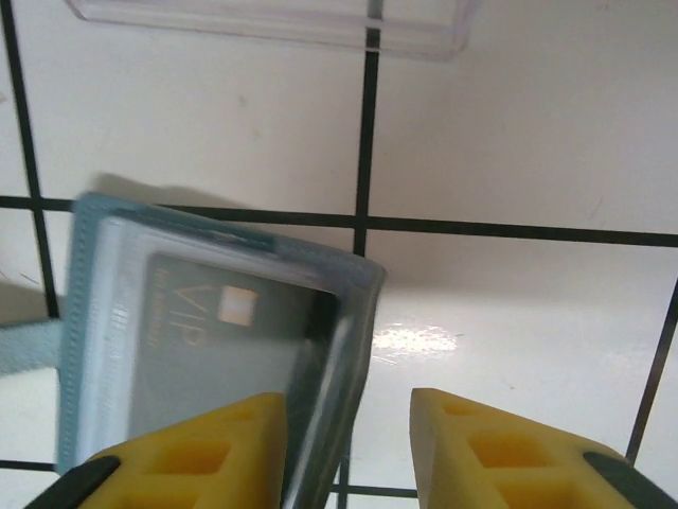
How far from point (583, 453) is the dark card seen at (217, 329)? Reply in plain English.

Roughly 9.4 centimeters in a straight line.

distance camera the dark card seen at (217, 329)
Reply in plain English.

Roughly 12.2 centimeters from the viewpoint.

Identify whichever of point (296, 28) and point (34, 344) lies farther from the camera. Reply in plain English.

Point (34, 344).

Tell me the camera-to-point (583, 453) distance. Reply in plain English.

The camera is 6.2 centimeters from point (583, 453).

